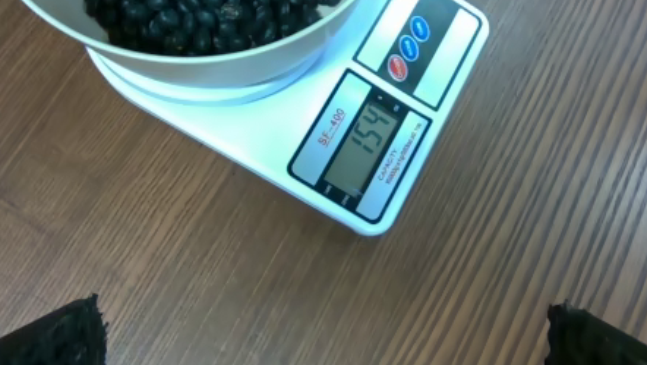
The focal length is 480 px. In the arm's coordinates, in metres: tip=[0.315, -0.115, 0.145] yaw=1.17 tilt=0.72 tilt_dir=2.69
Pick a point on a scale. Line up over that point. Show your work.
Scale: pixel (330, 129)
Where the gripper would land: (320, 304)
Error right in the image ≈ 0.003 m
Error up in the image ≈ 0.089 m
Image right, in the arm's axes = (cos(yaw), sin(yaw)) = (cos(1.17), sin(1.17)) = (0.390, 0.921)
Image up, in the arm's axes = (-sin(yaw), cos(yaw)) = (-0.921, 0.390)
Move = error right · image right + error up · image up = 0.003 · (0.390, 0.921) + 0.089 · (-0.921, 0.390) = (-0.081, 0.037) m
Goal = tip + move = (0.315, -0.115) + (-0.081, 0.037) = (0.234, -0.078) m
Distance to move = √((-0.081)² + 0.037²) = 0.089 m
Already lined up (within 0.02 m)? 0.089 ≥ 0.02, so no
